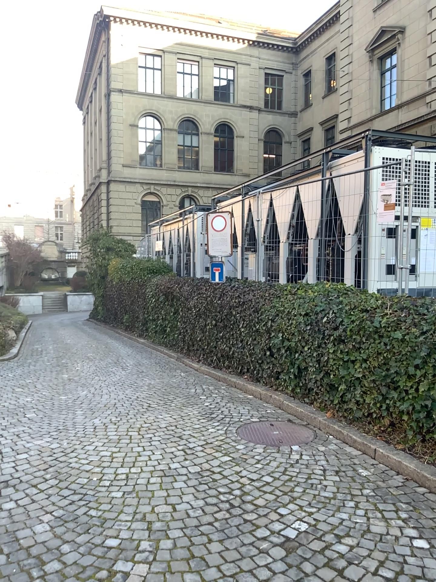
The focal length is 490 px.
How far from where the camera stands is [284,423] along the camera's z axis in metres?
4.78

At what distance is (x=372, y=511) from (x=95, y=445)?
2299 mm

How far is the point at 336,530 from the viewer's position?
9.40ft

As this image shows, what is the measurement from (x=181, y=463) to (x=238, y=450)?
525mm

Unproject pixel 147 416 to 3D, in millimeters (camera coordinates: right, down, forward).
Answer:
(-704, 1330, 4934)

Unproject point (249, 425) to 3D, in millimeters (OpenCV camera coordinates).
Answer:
(316, 1354, 4699)

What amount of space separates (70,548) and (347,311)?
3185 mm

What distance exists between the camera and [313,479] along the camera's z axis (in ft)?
11.5

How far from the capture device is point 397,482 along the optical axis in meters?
3.43

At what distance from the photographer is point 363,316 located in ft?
14.9

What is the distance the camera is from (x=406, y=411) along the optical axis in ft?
12.9

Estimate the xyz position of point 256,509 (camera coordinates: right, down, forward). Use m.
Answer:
(0.25, 1.43, 3.11)

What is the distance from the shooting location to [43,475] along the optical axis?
141 inches

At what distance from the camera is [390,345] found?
4.19m

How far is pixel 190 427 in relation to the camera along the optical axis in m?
4.63

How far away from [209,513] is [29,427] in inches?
88.2
